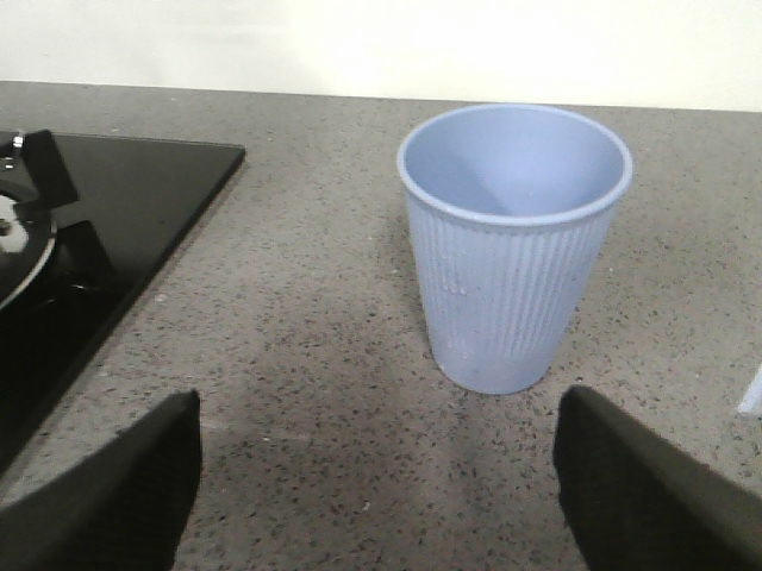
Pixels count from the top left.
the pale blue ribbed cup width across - 7cm
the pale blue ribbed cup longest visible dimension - 11cm
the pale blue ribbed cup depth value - 24cm
